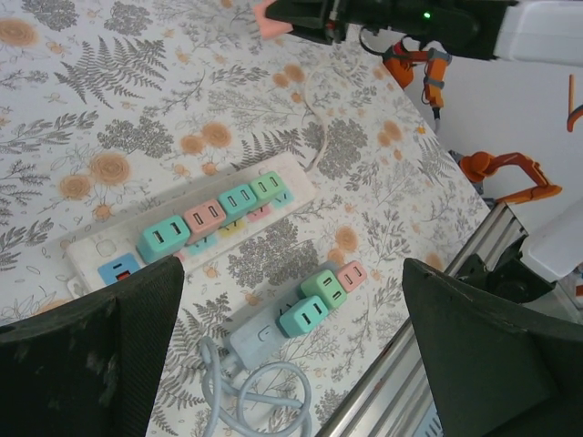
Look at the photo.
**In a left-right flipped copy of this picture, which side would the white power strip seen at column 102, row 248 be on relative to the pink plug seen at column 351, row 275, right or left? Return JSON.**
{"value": "right"}

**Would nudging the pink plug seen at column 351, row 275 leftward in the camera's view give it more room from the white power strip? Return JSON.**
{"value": "no"}

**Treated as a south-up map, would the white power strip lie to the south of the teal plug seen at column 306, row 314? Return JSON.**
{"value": "yes"}

